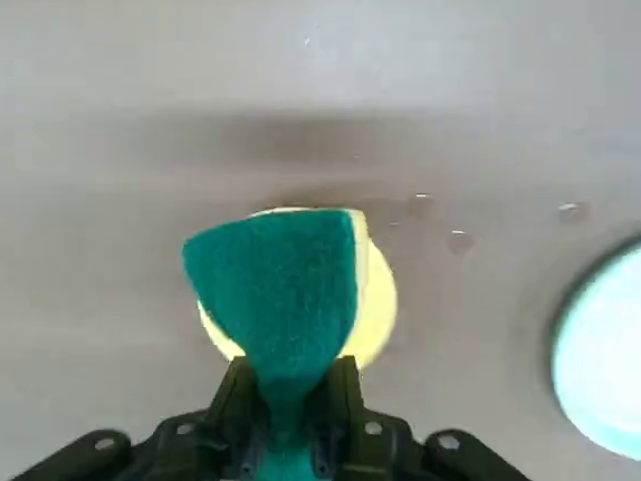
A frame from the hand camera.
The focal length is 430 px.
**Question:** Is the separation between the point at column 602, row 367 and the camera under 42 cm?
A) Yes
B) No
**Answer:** A)

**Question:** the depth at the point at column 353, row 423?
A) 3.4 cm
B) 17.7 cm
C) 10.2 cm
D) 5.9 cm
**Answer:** C)

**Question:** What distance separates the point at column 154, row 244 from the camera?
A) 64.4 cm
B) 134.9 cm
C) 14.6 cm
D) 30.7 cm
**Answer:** D)

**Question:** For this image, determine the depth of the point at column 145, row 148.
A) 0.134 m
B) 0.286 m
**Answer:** B)

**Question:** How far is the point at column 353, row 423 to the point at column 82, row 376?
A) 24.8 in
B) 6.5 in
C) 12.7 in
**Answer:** C)

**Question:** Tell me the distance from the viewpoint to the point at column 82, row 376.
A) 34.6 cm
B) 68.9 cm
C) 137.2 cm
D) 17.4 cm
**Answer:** A)

